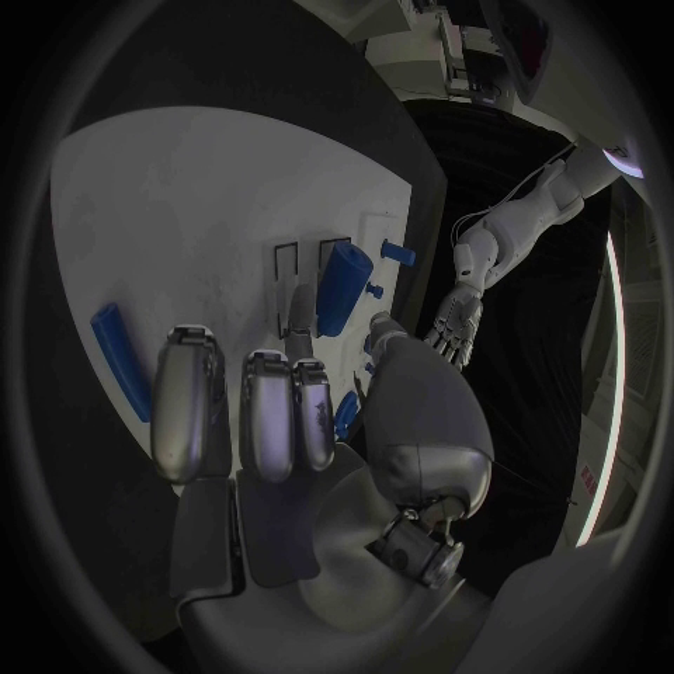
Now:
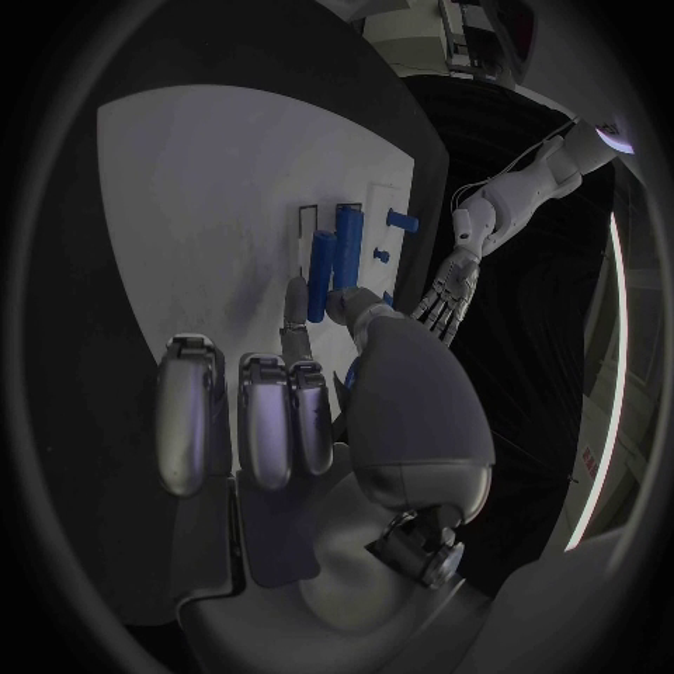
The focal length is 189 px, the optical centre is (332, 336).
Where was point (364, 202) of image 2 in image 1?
[355, 235]
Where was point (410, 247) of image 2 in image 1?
[405, 282]
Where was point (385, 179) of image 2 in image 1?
[380, 208]
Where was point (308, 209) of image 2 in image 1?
[286, 249]
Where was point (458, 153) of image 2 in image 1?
[456, 179]
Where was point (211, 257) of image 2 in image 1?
[172, 306]
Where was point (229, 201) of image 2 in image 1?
[192, 241]
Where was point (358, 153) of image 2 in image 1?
[350, 180]
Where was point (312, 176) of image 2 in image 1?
[294, 207]
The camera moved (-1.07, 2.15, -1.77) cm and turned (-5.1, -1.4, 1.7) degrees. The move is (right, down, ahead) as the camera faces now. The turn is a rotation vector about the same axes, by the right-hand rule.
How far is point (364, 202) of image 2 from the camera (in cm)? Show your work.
In image 1: (355, 235)
Lens distortion: too large to triangulate
Estimated depth ≈ 20.3 cm
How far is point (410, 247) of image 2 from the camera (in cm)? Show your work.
In image 1: (405, 282)
Lens distortion: too large to triangulate
Estimated depth ≈ 39.2 cm
